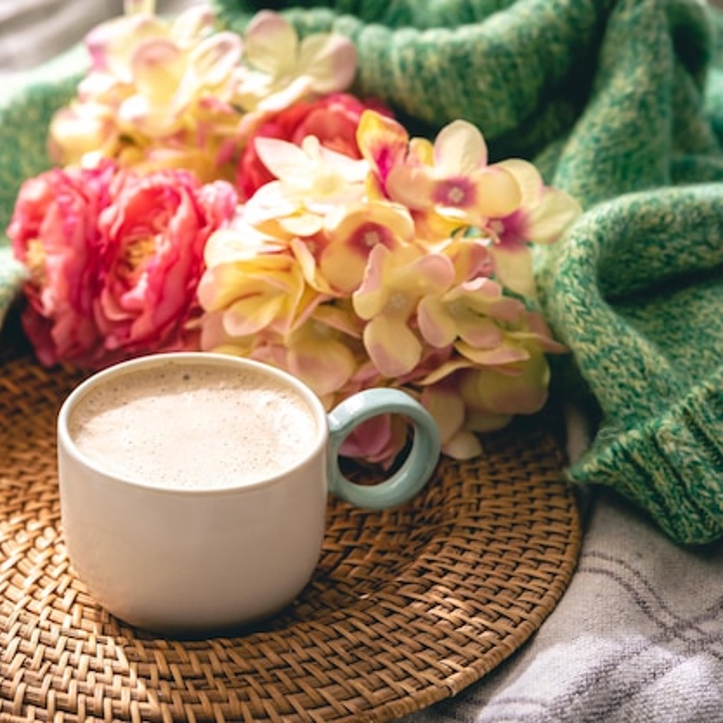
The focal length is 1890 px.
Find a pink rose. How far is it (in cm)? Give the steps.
Pixel: (113, 260)
Endpoints: (32, 342), (195, 179)
Apparent size = √((195 − 32)² + (342 − 179)²) = 231 px
Real size ≈ 9.4 cm
Distance = focal length × real size ÷ apparent size = 1890 × 9.4 ÷ 231 = 76.9 cm
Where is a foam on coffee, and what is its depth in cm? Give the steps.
Pixel: (193, 427)
Endpoints: (70, 423), (316, 429)
Apparent size = √((316 − 70)² + (429 − 423)²) = 246 px
Real size ≈ 8.6 cm
Distance = focal length × real size ÷ apparent size = 1890 × 8.6 ÷ 246 = 66.1 cm
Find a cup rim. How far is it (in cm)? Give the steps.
Pixel: (198, 359)
Endpoints: (59, 415), (326, 425)
Apparent size = √((326 − 59)² + (425 − 415)²) = 267 px
Real size ≈ 9.2 cm
Distance = focal length × real size ÷ apparent size = 1890 × 9.2 ÷ 267 = 65.1 cm
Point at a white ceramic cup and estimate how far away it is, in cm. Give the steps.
Pixel: (221, 517)
Endpoints: (65, 538), (439, 437)
Apparent size = √((439 − 65)² + (538 − 437)²) = 387 px
Real size ≈ 13.0 cm
Distance = focal length × real size ÷ apparent size = 1890 × 13.0 ÷ 387 = 63.5 cm
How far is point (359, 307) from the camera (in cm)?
70.1
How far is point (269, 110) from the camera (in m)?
0.79
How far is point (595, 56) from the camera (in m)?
0.80
